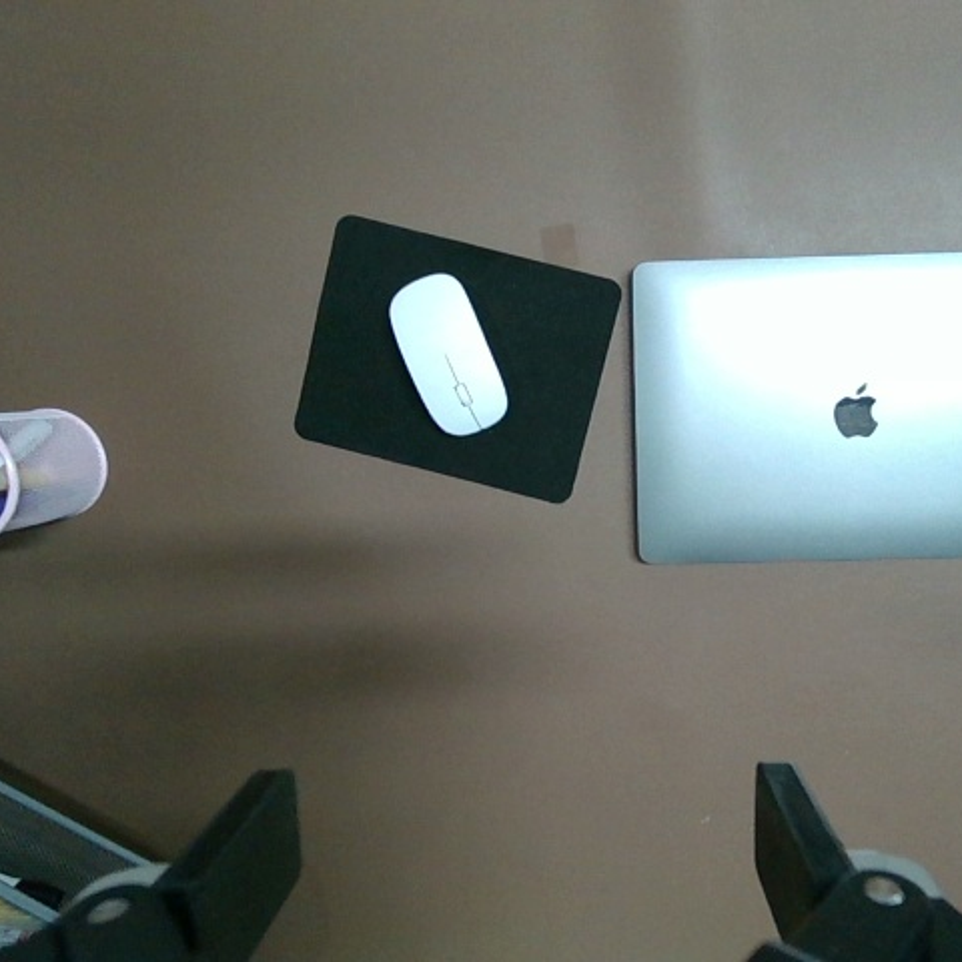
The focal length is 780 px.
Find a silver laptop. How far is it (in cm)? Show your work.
Position in the image: (838, 405)
Edge pixels: (854, 257), (861, 557)
Size in pixels = sqrt((861 - 854)**2 + (557 - 257)**2) = 300 px
True size ~ 20.7 cm
Distance = focal length * true size / size in pixels = 780 * 20.7 / 300 = 53.8 cm
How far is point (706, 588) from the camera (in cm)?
56.1
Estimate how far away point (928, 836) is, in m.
0.58
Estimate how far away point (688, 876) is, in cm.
58.8
